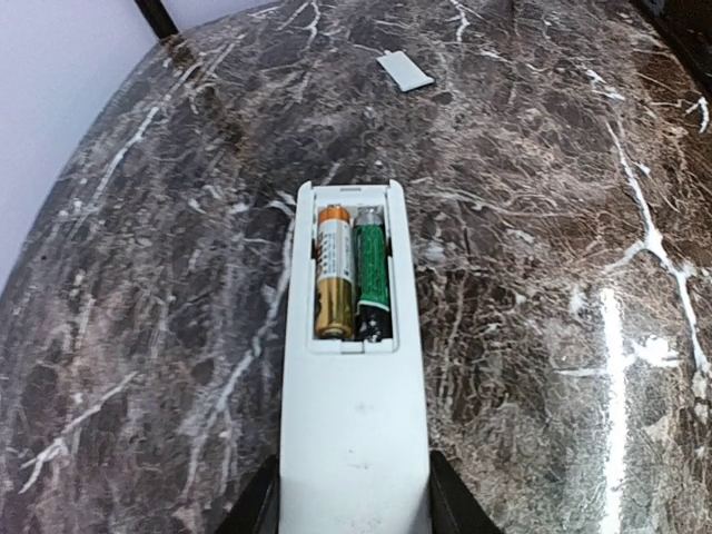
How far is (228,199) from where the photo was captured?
0.264 meters

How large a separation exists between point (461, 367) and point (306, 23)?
40.7 cm

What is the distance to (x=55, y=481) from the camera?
18.9 cm

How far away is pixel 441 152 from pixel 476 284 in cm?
9.6

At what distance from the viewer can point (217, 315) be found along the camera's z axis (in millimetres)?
219

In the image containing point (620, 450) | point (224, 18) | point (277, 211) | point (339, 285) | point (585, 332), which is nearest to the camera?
point (339, 285)

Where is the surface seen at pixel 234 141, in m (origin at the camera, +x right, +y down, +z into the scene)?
(-0.094, -0.105, 0.297)

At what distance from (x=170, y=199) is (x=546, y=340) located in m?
0.282

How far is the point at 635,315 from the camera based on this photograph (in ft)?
0.511

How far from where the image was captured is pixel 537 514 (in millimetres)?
129

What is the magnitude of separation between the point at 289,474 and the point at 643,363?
0.172 meters

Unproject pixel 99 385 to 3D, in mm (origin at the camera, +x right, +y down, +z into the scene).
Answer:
(-171, 81, 217)

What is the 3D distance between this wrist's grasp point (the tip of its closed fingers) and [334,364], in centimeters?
3.1

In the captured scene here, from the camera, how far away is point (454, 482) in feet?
0.243

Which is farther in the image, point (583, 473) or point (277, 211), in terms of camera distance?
point (277, 211)

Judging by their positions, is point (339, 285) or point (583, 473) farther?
point (583, 473)

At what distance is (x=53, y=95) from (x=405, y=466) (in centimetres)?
59.9

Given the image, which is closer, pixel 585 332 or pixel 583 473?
pixel 583 473

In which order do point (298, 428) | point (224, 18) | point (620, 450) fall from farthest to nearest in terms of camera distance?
point (224, 18) > point (620, 450) > point (298, 428)

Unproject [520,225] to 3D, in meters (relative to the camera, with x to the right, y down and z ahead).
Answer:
(0.096, -0.024, 0.197)

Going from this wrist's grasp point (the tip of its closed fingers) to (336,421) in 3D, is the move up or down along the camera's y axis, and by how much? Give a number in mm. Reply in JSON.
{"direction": "up", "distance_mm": 18}

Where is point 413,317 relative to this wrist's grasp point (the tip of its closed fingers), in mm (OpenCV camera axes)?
(15, -41, 8)

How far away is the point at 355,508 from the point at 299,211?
89mm

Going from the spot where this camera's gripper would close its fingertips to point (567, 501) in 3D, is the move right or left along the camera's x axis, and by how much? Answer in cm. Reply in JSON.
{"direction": "right", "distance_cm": 9.5}

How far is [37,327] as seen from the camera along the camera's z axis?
0.264 meters

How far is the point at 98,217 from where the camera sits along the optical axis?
0.306m

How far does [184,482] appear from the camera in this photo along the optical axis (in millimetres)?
174
